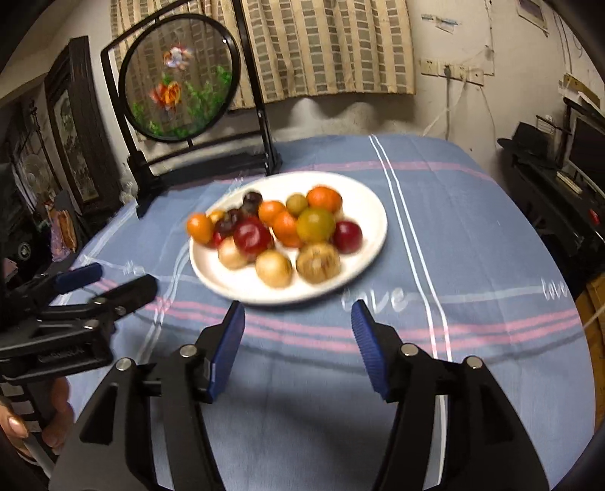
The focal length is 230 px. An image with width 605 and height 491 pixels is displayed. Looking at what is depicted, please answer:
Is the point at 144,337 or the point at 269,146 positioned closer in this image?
the point at 144,337

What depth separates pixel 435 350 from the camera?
0.16 m

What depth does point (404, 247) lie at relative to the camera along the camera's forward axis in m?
0.26

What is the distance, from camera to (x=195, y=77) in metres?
0.33

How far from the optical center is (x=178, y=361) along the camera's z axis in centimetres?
6.6

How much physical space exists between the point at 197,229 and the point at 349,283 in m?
0.19

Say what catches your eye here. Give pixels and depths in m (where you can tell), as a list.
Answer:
- white plate [242, 289]
- round painted fish screen [180, 76]: 0.324 m

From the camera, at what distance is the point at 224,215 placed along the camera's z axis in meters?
0.28

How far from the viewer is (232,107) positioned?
0.83 metres

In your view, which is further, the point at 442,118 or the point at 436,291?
the point at 442,118

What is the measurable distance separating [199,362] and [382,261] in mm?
221

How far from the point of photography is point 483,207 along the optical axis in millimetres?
269

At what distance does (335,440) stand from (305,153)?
1.729ft

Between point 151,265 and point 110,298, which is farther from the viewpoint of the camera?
point 151,265

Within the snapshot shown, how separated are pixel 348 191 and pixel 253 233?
0.17 meters

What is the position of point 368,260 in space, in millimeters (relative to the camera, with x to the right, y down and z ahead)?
(66, 14, 217)

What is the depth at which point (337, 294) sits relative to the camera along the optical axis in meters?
0.23

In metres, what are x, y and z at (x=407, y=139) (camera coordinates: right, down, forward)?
(0.261, -0.259, 0.478)
